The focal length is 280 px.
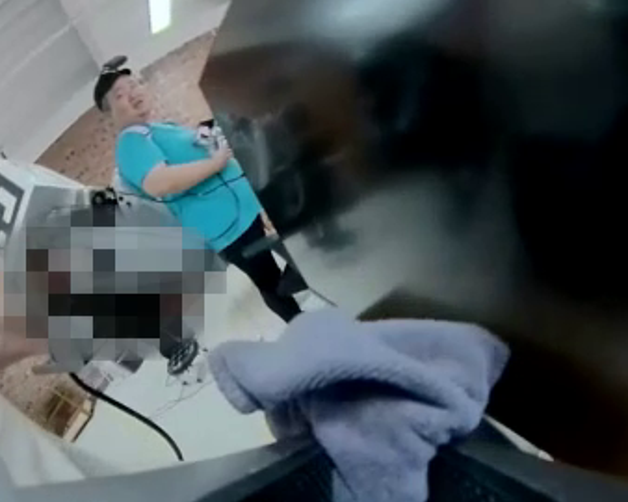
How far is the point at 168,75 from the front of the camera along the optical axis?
3005mm

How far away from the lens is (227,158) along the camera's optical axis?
117.7 centimetres

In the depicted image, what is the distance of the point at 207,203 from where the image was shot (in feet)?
3.98

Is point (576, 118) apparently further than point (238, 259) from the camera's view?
No

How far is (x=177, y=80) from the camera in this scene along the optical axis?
3.06 m

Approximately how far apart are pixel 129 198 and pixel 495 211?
58.10 inches

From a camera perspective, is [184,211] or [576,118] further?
[184,211]

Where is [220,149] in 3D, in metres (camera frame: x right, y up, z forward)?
(-0.387, 0.414, 1.154)

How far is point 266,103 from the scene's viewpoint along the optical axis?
217 mm

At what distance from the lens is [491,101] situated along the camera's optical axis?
0.244 feet

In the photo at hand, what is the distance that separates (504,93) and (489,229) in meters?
0.05

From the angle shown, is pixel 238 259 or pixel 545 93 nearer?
pixel 545 93

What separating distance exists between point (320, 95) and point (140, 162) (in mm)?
1174

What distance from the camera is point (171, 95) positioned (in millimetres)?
3082

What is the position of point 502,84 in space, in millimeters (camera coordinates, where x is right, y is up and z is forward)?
(53, 53, 68)

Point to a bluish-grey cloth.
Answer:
(374, 396)

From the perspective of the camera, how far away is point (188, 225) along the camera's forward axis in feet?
4.05

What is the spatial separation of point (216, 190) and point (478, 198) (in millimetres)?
1239
